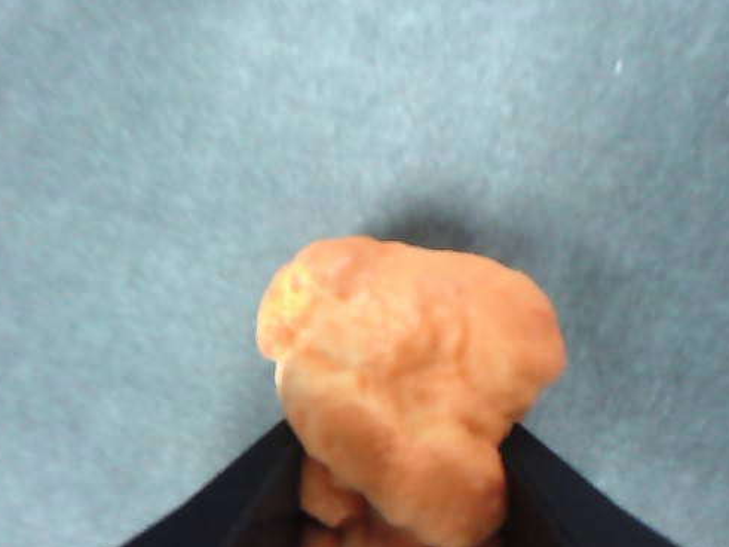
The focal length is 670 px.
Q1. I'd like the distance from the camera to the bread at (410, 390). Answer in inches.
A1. 3.9

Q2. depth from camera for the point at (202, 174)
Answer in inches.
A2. 6.1

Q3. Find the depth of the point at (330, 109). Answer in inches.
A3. 5.9

